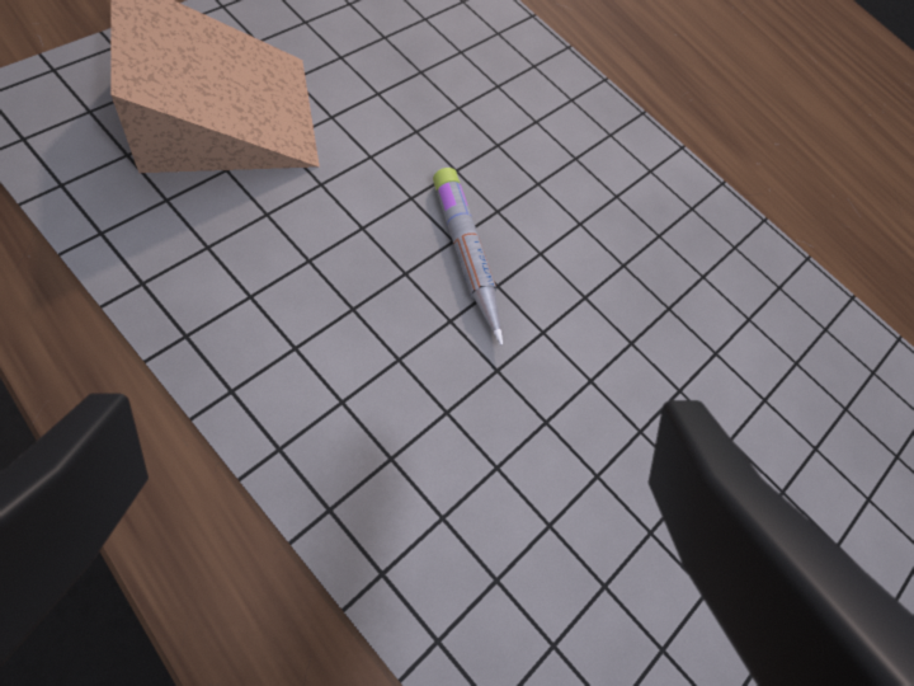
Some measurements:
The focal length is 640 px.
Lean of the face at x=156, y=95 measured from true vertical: 60 deg
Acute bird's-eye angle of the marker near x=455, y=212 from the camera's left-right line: 74 deg
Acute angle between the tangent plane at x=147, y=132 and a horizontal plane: 90 deg
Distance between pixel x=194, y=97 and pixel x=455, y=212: 130 millimeters
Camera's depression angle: 62 deg
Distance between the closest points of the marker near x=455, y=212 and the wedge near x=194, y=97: 58 millimeters
